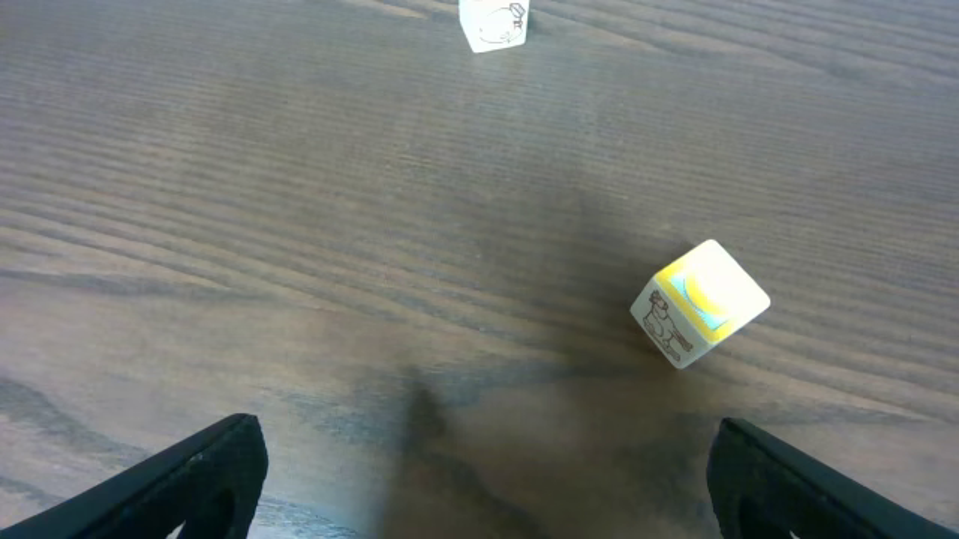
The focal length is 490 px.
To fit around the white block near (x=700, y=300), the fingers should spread 4 centimetres.
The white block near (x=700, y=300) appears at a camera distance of 16 centimetres.
